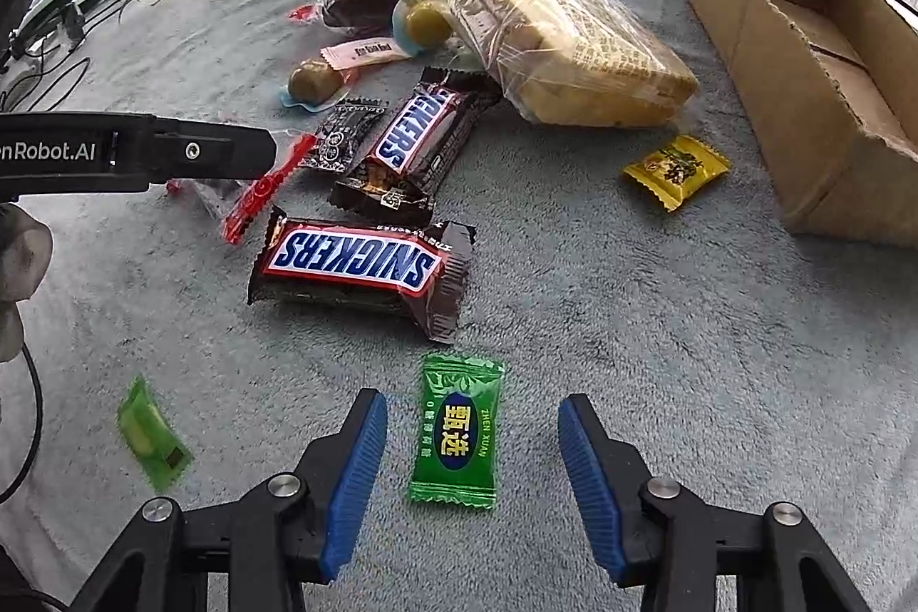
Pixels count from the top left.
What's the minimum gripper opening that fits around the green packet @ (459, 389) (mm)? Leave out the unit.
22
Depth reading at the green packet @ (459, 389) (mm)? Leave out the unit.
131
